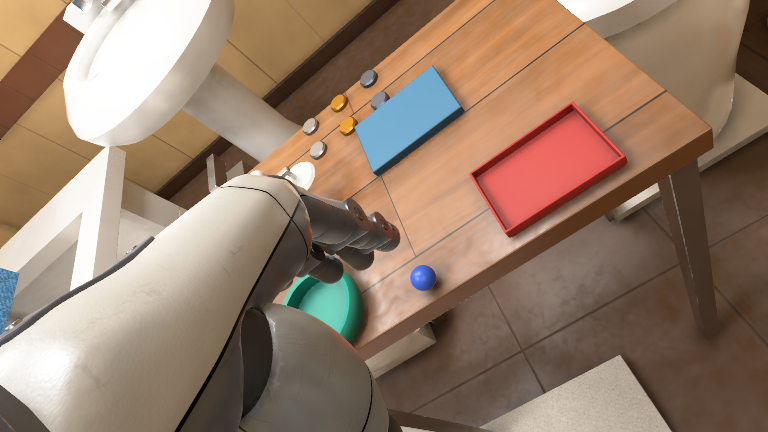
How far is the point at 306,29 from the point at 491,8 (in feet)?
5.763

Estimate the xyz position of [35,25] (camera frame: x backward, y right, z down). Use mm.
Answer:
(-1868, -1392, -761)

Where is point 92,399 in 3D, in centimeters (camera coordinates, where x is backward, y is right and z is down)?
(-6.5, -4.1, 2.6)

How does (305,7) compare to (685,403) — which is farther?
(305,7)

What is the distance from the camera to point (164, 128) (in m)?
2.362

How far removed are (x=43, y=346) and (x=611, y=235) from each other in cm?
130.9

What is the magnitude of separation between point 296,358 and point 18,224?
3115mm

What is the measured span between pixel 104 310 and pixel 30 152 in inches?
108.13

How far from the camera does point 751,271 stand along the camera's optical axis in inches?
39.92

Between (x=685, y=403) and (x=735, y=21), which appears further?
(x=685, y=403)

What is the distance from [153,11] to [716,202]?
140.4 cm

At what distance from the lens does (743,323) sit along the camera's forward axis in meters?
0.984

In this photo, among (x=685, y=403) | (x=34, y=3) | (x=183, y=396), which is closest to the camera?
(x=183, y=396)

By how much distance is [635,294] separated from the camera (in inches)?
44.17

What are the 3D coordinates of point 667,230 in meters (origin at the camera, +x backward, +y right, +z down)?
(-1.142, 0.692, 0.035)

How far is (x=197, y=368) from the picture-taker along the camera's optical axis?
0.254 feet

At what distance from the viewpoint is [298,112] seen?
229.8cm

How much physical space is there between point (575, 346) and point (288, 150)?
33.45 inches

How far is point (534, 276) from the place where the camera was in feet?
4.201

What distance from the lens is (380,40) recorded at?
216.5 centimetres

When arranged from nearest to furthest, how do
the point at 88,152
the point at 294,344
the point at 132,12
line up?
the point at 294,344 < the point at 132,12 < the point at 88,152

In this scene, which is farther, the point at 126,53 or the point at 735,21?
the point at 126,53

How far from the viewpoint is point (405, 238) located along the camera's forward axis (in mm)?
550
